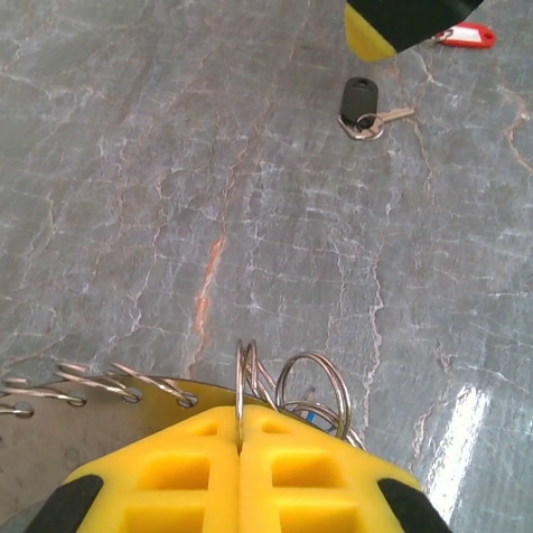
Prompt: Which side, left or right, should the arm veer to avoid clipping the black tag at (358, 101)?
Response: Left

Prompt: Shifting my gaze from the red-tagged key at (464, 35) to the black tag at (358, 101) in this shot, do my eyes move left or right?
Response: Left

